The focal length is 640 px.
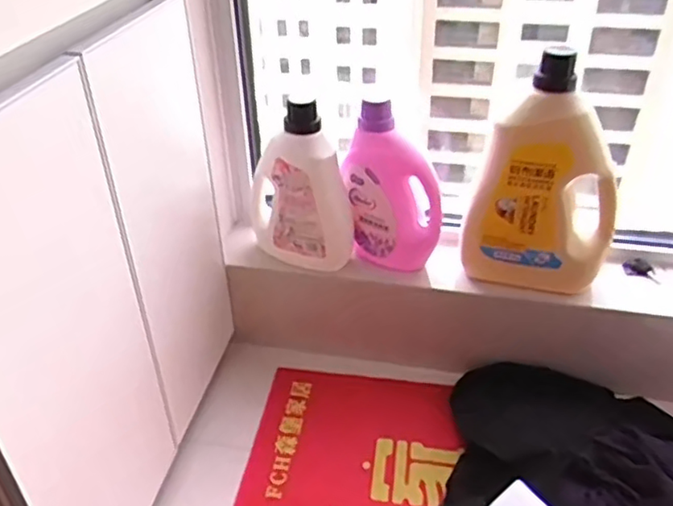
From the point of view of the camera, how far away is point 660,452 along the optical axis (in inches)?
36.83

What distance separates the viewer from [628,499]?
0.876 meters

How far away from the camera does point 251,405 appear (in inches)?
43.71

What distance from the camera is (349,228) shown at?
43.60 inches

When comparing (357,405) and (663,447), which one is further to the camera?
(357,405)

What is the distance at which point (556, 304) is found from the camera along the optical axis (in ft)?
3.496

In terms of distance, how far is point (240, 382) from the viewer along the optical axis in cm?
115.4

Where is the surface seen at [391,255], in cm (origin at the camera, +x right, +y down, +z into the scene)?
(9.5, 0.5, 110.6)

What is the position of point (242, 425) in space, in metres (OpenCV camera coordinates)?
(-0.157, 0.288, 1.075)

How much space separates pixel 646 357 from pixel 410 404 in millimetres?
428

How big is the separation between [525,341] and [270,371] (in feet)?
1.547

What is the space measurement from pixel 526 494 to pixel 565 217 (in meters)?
0.410

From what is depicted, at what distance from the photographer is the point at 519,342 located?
1185 mm

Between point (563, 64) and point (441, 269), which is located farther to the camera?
point (441, 269)

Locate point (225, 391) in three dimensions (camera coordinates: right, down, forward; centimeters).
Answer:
(-19.8, 24.6, 114.1)

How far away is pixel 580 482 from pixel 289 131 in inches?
26.34

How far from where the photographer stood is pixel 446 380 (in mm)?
1140

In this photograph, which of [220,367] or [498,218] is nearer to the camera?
[498,218]

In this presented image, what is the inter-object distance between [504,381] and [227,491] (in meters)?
0.490

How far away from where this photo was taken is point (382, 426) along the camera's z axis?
1067 mm

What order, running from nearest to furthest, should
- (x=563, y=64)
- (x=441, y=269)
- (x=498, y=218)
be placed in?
1. (x=563, y=64)
2. (x=498, y=218)
3. (x=441, y=269)

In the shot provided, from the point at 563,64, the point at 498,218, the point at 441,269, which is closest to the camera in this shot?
the point at 563,64

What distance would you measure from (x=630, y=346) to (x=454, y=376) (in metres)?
0.308
